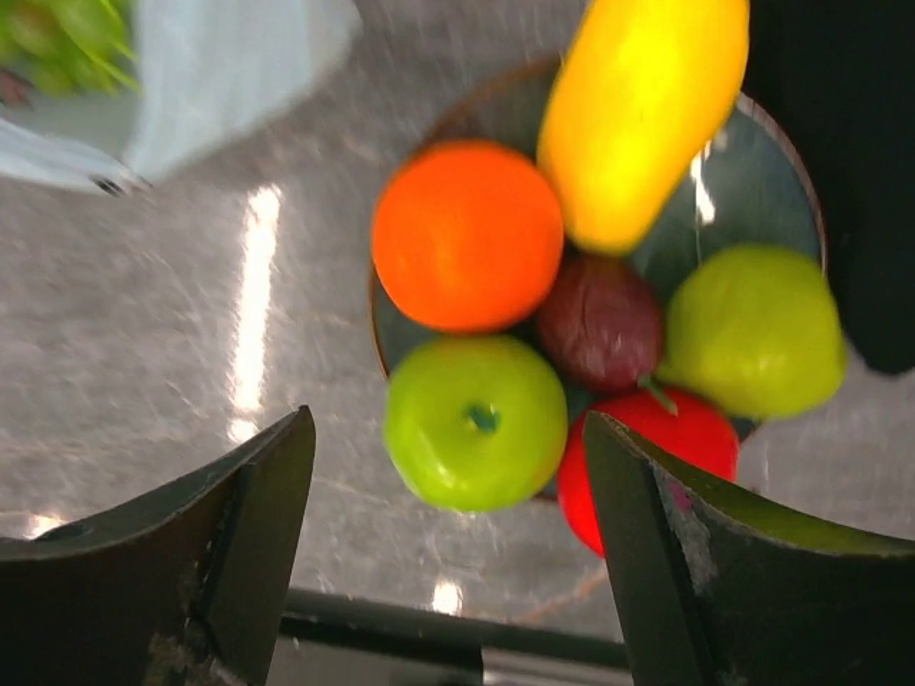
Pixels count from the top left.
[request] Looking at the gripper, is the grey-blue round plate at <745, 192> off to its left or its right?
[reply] right
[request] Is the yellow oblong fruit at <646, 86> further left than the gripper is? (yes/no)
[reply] No.
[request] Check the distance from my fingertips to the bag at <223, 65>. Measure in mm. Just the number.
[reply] 149
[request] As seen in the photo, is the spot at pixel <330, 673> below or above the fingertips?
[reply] Below.
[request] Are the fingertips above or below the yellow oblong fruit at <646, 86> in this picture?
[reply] Below.
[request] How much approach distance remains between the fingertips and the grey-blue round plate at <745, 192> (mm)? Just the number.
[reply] 136
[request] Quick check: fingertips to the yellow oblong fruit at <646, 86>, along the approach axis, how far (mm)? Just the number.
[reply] 109
